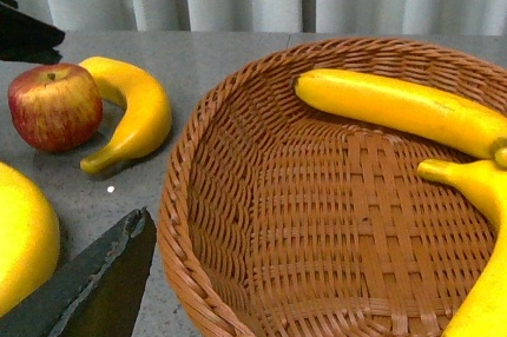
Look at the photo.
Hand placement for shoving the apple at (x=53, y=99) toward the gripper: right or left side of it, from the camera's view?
left
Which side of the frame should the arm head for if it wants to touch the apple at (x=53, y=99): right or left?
left
